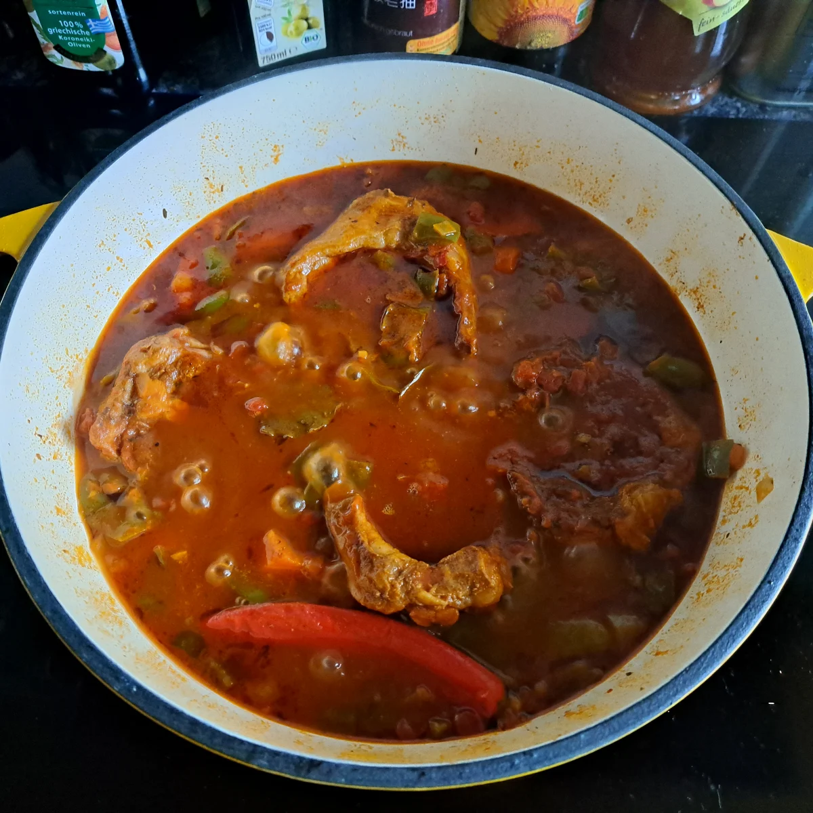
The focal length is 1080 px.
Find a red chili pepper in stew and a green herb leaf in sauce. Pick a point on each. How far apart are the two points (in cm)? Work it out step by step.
Red chili pepper in stew: at (362, 641), depth ~ 38.4 cm
Green herb leaf in sauce: at (305, 415), depth ~ 42.6 cm
Offset in the image plane ~ 8.3 cm
Depth offset = 42.6 - 38.4 = 4.2 cm
Total distance = sqrt(offset in the image plane**2 + depth offset**2) = sqrt(8.3**2 + 4.2**2) = 9.3 cm
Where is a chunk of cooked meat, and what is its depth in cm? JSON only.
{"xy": [598, 448], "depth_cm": 41.8}
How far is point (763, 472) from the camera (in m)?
0.399
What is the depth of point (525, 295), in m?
0.456
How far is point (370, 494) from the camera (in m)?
0.412
